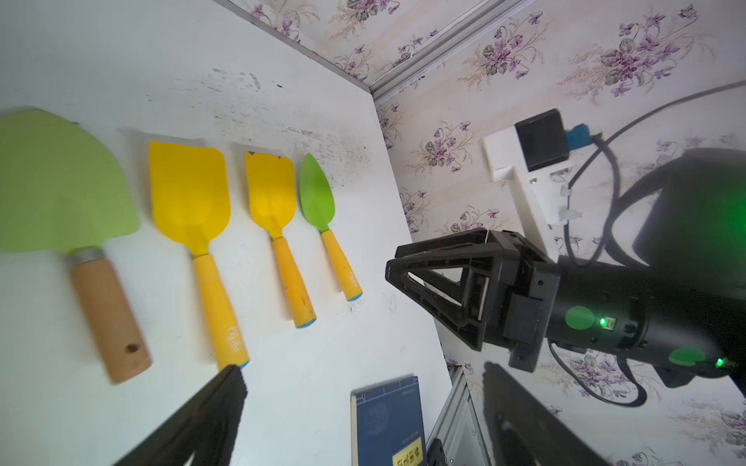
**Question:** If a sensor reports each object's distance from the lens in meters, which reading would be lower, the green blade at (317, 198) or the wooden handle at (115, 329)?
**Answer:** the wooden handle

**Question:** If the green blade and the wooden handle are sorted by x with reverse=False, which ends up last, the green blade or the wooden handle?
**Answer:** the green blade

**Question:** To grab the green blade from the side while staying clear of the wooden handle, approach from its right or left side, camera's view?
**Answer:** right

